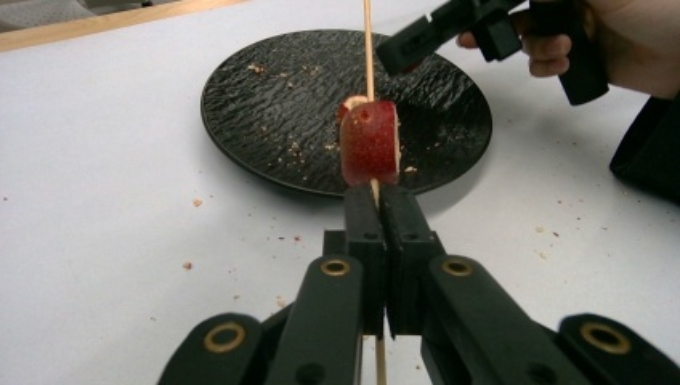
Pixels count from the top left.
Q1. How far would I have to move to get from the red apple chunk located at (369, 145) to the surface at (209, 284) in a straight line?
A. 26.7 centimeters
B. 12.3 centimeters
C. 5.6 centimeters
A1. B

Q2. Roughly how far is the surface at (549, 263) from the black round plate located at (265, 121) in the actual scene?
A. 39.0 centimeters
B. 19.9 centimeters
A2. B

Q3. Which one is less deep in the scene, the black round plate located at (265, 121) or the red apple chunk located at (369, 145)?
A. the black round plate
B. the red apple chunk
A3. B

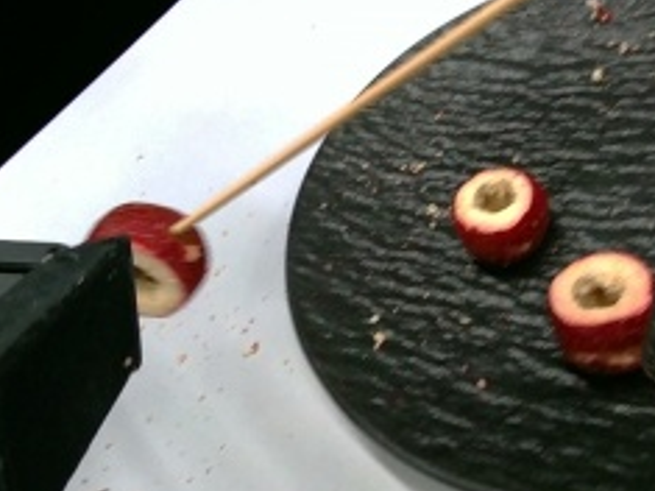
Q4. How far would I have to move to get from the surface at (62, 65) to the surface at (288, 439) in a straight line?
A. 37.6 centimeters
B. 62.3 centimeters
A4. B

Q5. Roughly how far is the surface at (444, 461) from the surface at (321, 456) in the actual scene?
A. 5.6 centimeters
B. 11.2 centimeters
A5. A

Q6. Which one is less deep in the scene, the surface at (561, 126) or the surface at (444, 461)?
A. the surface at (444, 461)
B. the surface at (561, 126)
A6. A

